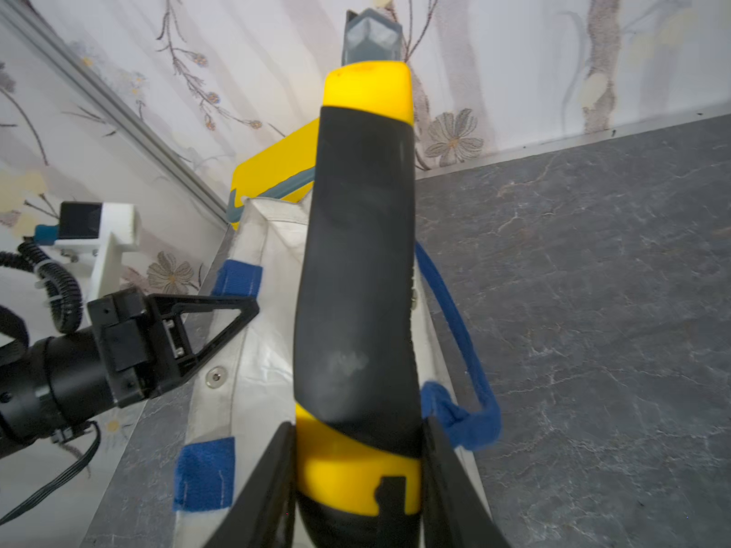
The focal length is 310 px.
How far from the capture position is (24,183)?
0.476 m

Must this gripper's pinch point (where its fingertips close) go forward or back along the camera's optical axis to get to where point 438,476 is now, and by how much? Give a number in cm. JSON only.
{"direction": "back", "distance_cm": 1.8}

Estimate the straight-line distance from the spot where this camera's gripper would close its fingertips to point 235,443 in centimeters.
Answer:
16.0

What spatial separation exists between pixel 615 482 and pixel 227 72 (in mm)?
717

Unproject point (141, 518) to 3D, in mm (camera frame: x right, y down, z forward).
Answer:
(-336, 339, 454)

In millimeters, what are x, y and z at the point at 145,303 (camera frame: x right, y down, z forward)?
(-147, 18, 200)

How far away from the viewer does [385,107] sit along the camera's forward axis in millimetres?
106

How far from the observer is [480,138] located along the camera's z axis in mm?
549

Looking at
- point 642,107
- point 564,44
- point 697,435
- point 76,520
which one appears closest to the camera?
point 697,435

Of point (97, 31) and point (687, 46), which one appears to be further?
point (97, 31)

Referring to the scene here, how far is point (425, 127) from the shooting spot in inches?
21.60

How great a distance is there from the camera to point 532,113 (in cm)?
50.2

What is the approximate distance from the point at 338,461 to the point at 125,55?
714mm

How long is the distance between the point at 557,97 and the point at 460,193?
0.622 ft

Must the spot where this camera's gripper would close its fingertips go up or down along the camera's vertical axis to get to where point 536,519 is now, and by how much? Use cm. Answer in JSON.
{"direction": "down", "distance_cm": 16.1}

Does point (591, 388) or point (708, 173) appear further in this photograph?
point (708, 173)

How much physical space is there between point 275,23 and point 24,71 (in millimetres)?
427

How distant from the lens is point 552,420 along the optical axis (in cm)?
32.6

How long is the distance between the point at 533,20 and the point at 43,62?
0.777 m

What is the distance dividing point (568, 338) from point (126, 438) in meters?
0.770

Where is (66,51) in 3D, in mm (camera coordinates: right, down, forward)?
(-522, -360, 505)

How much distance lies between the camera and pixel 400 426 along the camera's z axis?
85mm

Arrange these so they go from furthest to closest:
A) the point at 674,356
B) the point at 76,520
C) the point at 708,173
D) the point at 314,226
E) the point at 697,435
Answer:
1. the point at 76,520
2. the point at 708,173
3. the point at 674,356
4. the point at 697,435
5. the point at 314,226

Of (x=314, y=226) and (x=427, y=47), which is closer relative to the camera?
(x=314, y=226)

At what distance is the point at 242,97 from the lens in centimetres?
54.9

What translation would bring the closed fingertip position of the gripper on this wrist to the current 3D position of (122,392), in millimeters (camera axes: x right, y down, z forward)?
(-139, 16, 79)

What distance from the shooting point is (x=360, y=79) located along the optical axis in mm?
108
